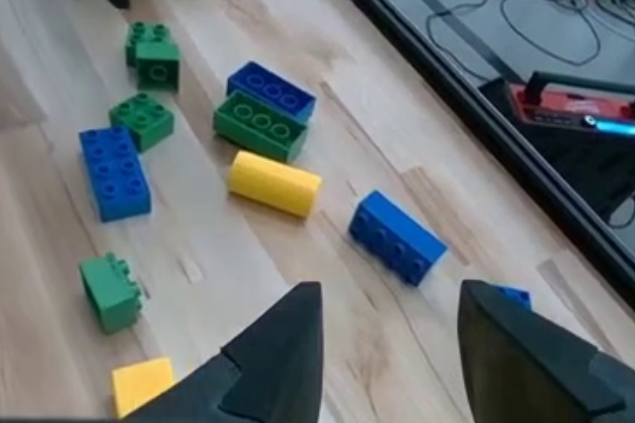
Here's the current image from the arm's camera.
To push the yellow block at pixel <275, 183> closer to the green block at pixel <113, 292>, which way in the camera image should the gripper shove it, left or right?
left

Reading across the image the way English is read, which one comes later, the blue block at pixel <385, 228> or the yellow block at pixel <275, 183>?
the blue block

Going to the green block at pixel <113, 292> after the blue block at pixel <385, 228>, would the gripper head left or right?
left

